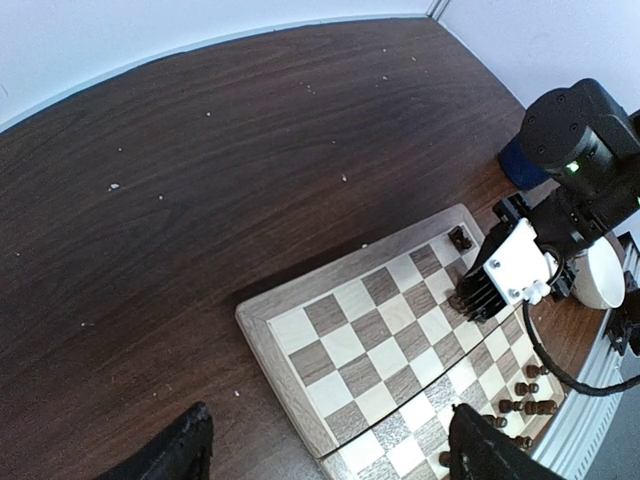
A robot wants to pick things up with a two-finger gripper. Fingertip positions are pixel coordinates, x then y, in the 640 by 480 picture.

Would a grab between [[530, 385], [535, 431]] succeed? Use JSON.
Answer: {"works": false, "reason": "blocked"}

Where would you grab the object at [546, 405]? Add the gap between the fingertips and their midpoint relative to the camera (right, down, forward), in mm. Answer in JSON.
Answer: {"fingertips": [[525, 422], [542, 394]], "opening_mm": 42, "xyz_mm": [228, 175, 296]}

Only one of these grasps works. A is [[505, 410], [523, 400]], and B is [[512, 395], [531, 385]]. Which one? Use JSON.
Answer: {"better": "B", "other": "finger_hits_object"}

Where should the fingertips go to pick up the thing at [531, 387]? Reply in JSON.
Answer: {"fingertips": [[520, 375], [524, 402]]}

